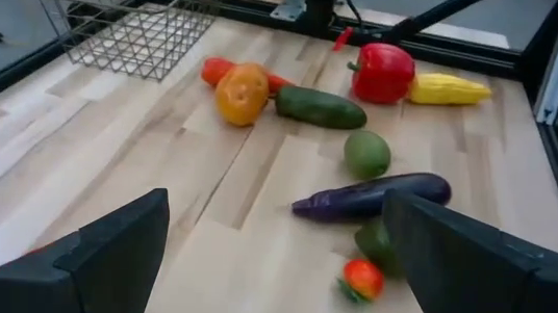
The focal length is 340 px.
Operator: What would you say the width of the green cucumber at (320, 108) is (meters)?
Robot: 0.045
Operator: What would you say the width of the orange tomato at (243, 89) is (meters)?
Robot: 0.067
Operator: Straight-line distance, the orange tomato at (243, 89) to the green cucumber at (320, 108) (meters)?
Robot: 0.104
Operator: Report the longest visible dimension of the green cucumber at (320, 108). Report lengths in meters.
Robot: 0.122
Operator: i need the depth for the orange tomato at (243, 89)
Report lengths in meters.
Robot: 0.423
